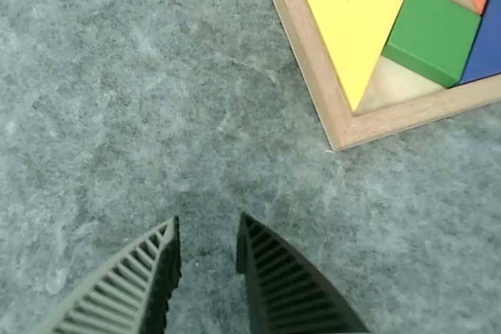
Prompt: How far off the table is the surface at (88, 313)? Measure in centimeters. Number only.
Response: 5.7

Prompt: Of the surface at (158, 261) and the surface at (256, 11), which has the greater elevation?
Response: surface at (158, 261)

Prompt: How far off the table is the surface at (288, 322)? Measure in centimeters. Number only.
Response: 6.4

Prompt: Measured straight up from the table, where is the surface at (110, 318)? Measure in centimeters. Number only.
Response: 5.9

